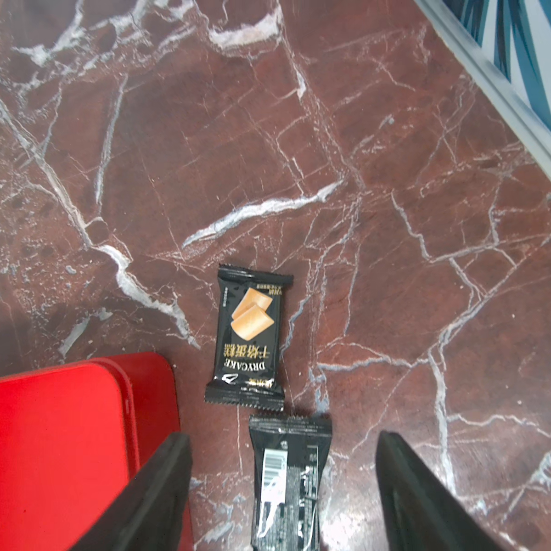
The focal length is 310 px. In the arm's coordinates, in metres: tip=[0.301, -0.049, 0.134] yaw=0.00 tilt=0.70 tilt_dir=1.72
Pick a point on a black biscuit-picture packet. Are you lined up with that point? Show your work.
Black biscuit-picture packet: pixel (248, 338)
Spot straight below the gripper: (303, 391)
Gap right in the image ≈ -0.036 m
Gap up in the image ≈ 0.033 m
Image right, in the arm's axes = (cos(yaw), sin(yaw)) = (cos(0.00), sin(0.00)) = (1.000, 0.000)
Image up, in the arm's axes = (-sin(yaw), cos(yaw)) = (0.000, 1.000)
Move = gap right · image right + gap up · image up = -0.036 · (1.000, 0.000) + 0.033 · (0.000, 1.000) = (-0.036, 0.033) m
Goal = tip + move = (0.301, -0.049) + (-0.036, 0.033) = (0.265, -0.016) m
Length of the move = √((-0.036)² + 0.033²) = 0.049 m
Lined up (within 0.02 m)? 0.049 ≥ 0.02, so no
